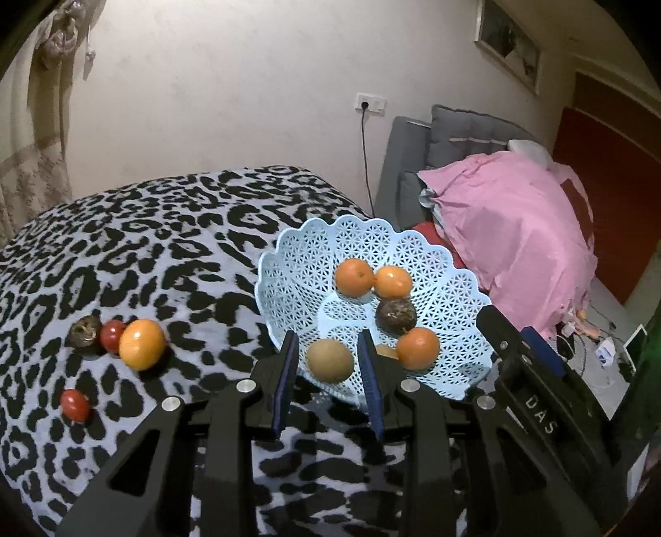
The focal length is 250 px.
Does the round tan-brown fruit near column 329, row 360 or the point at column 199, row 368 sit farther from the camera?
point at column 199, row 368
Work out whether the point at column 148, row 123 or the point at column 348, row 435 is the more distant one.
point at column 148, row 123
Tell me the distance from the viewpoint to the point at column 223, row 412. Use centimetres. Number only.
6.2
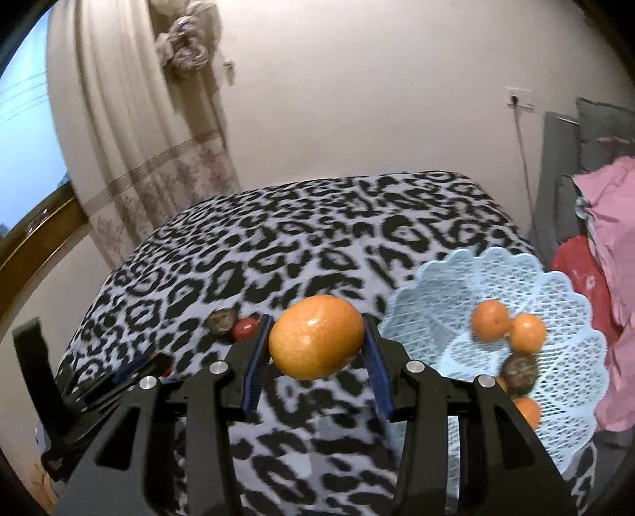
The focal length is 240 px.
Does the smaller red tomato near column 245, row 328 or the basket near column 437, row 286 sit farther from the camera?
smaller red tomato
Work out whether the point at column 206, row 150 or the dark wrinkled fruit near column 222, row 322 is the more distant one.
point at column 206, row 150
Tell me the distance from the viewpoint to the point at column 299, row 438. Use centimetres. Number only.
15.9
